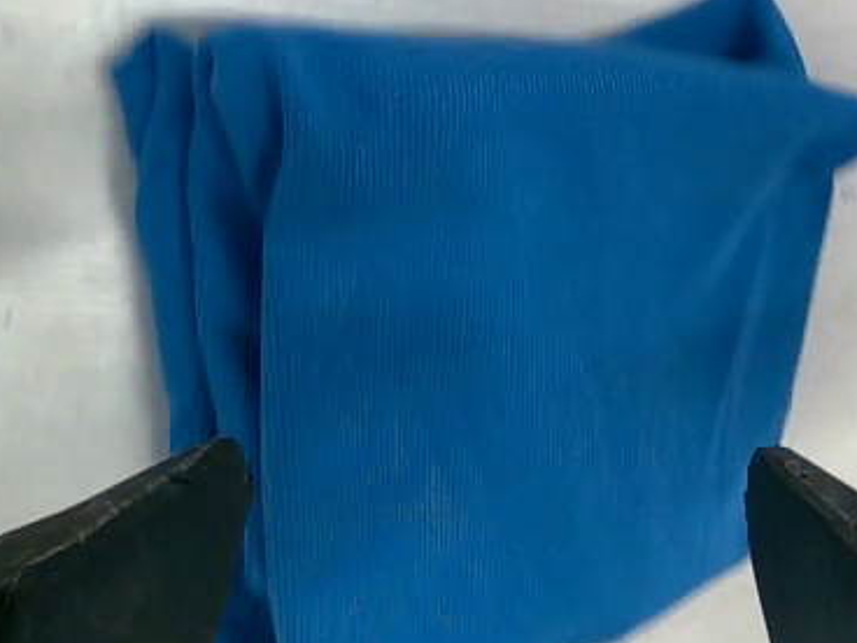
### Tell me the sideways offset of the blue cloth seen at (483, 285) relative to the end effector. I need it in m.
Left 0.005 meters.

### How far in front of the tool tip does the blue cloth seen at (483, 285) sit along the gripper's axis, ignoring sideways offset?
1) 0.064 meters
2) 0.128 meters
1

